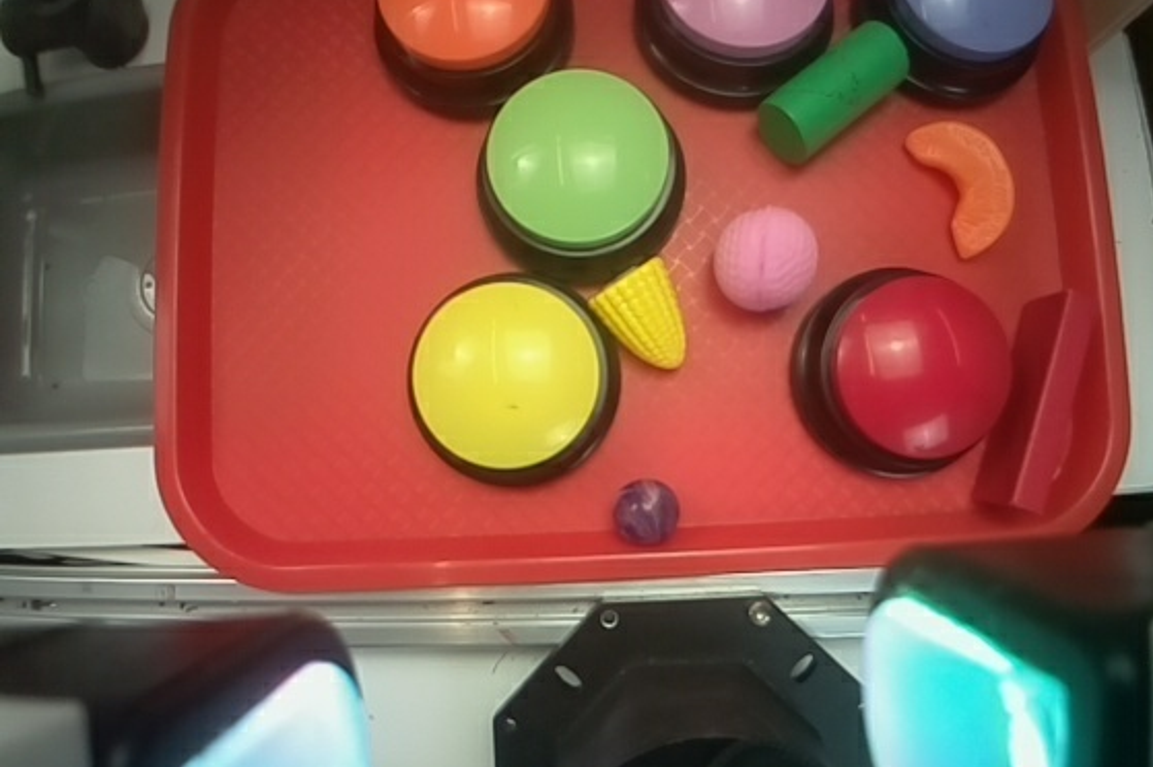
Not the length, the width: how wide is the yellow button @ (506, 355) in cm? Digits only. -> 7.3
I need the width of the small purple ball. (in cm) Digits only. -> 2.5
